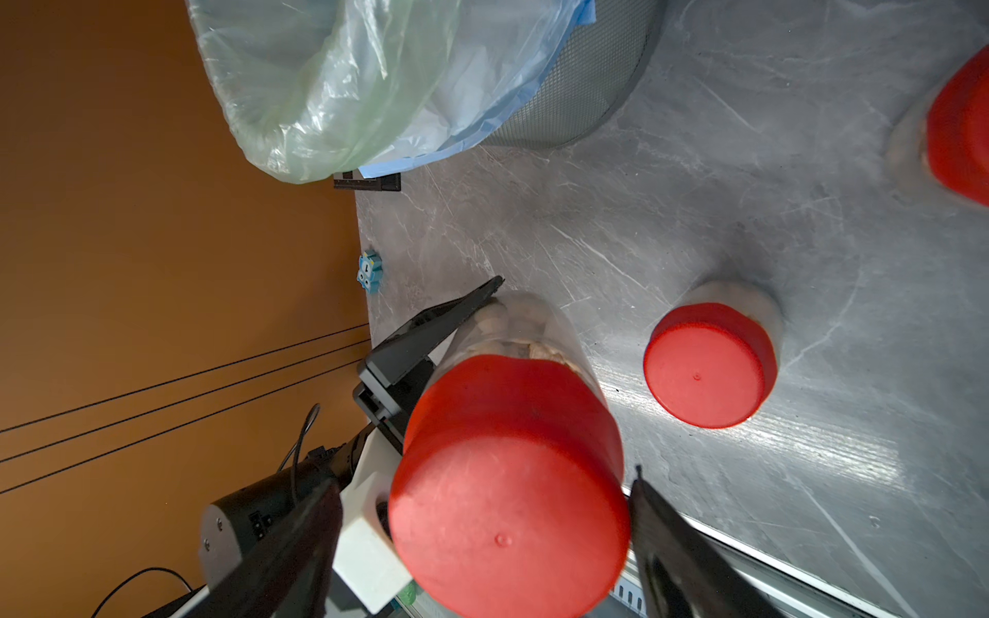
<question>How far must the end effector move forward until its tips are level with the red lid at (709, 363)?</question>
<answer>0.11 m or so.</answer>
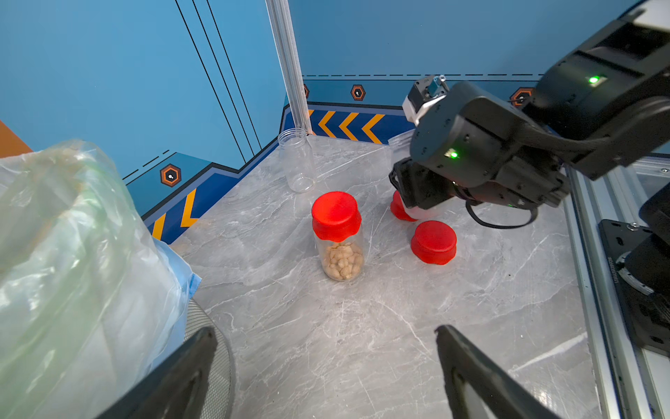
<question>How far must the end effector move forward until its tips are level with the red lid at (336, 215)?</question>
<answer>0.21 m or so.</answer>
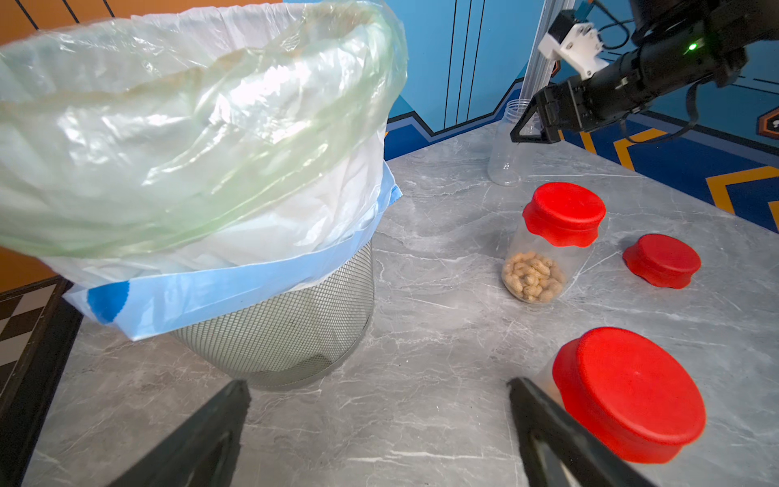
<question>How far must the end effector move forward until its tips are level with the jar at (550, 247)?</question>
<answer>0.19 m or so.</answer>
